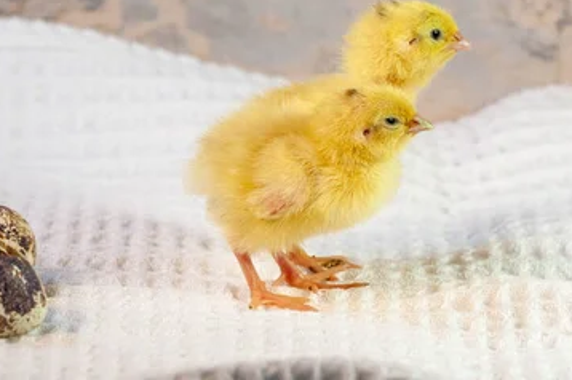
the fluffy yellow chick located at <301, 178> camera range:
0.50 m.
